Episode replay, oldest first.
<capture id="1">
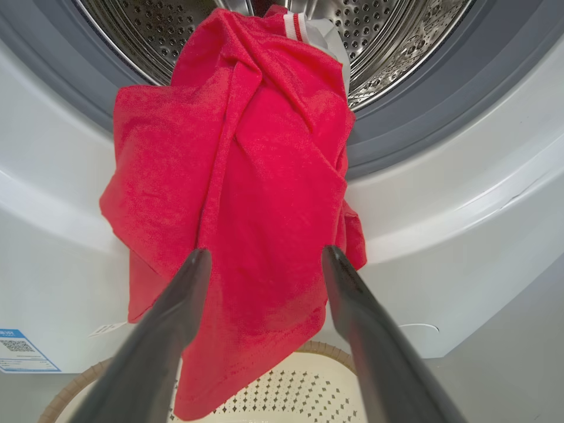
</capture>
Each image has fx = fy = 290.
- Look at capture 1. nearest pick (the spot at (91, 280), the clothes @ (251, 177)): The clothes @ (251, 177).
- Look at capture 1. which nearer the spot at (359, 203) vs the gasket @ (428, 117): The gasket @ (428, 117).
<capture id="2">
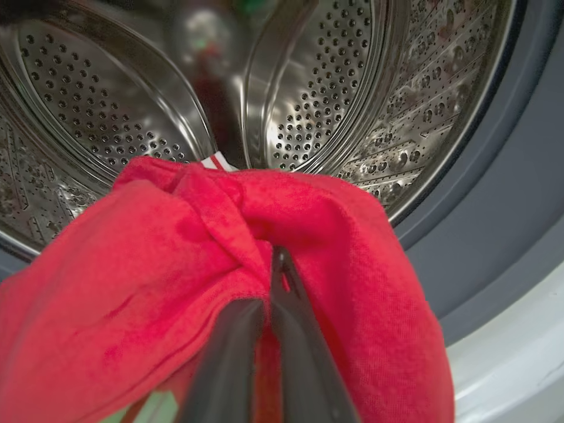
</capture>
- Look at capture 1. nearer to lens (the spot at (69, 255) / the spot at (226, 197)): The spot at (226, 197).
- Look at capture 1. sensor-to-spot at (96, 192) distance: 7.0 inches.
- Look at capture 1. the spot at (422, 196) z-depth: 8.2 inches.
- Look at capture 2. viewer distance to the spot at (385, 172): 14.9 inches.
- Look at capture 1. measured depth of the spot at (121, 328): 10.3 inches.
